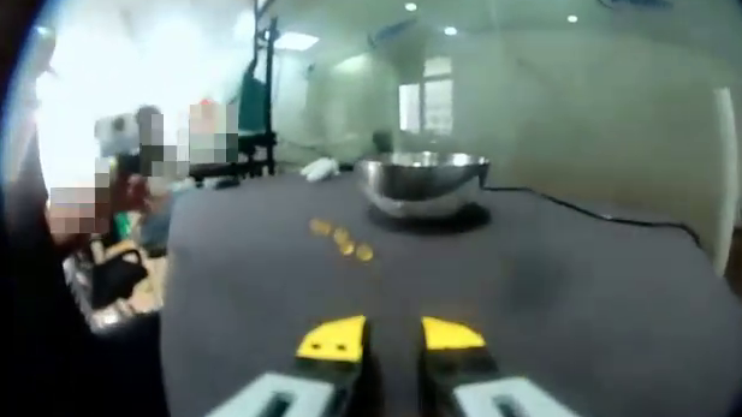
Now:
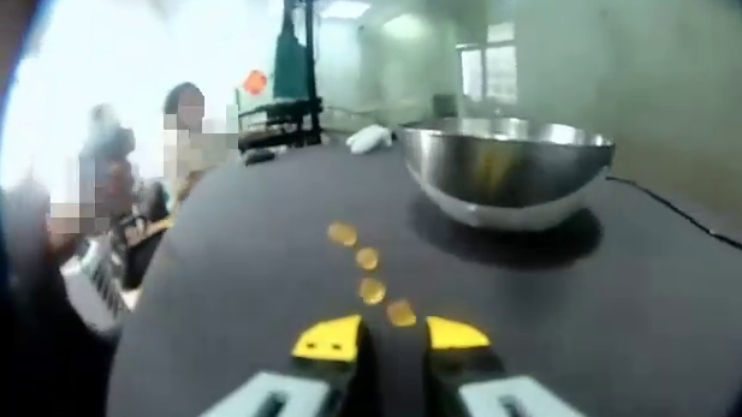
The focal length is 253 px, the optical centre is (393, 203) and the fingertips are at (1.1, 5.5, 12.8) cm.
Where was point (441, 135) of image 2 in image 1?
[384, 165]
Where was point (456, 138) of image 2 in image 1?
[391, 167]
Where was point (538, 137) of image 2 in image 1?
[444, 162]
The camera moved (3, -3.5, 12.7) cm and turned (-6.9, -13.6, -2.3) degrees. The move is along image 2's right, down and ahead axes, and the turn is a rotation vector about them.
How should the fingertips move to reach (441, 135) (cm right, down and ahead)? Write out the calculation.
In image 1: (384, 165)
Lens distortion: small
Corrected for the turn = (384, 165) rotated by (6.9, 13.6, 2.3) degrees = (448, 133)
Shift in x = 448 - 441 = 7 px, too small to triangulate
Depth ~ 14.6 cm
Right of the camera ~ 2.9 cm
Down from the camera ~ -4.1 cm
Offset = (right, down, depth) - fingertips = (2.9, -4.1, 14.6) - (1.1, 5.5, 12.8) = (1.8, -9.6, 1.8) cm
Between the fingers? no
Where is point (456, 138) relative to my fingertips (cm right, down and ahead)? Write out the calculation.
In image 1: (391, 167)
Lens distortion: small
Corrected for the turn = (391, 167) rotated by (6.9, 13.6, 2.3) degrees = (455, 135)
Shift in y = 135 - 138 = -3 px, too small to triangulate
Depth ~ 14.1 cm
Right of the camera ~ 3.7 cm
Down from the camera ~ -3.8 cm
Offset = (right, down, depth) - fingertips = (3.7, -3.8, 14.1) - (1.1, 5.5, 12.8) = (2.6, -9.3, 1.3) cm
Between the fingers? no
